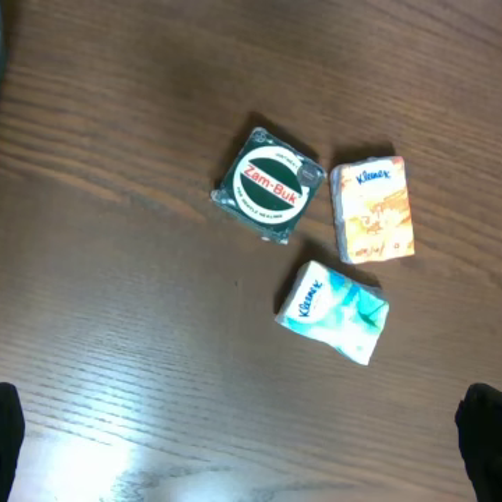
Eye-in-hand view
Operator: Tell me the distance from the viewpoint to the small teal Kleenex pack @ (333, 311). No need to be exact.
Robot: 32 cm
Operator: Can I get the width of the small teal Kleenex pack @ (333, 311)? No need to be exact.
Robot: 5 cm
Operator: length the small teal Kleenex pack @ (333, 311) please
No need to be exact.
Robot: 7 cm
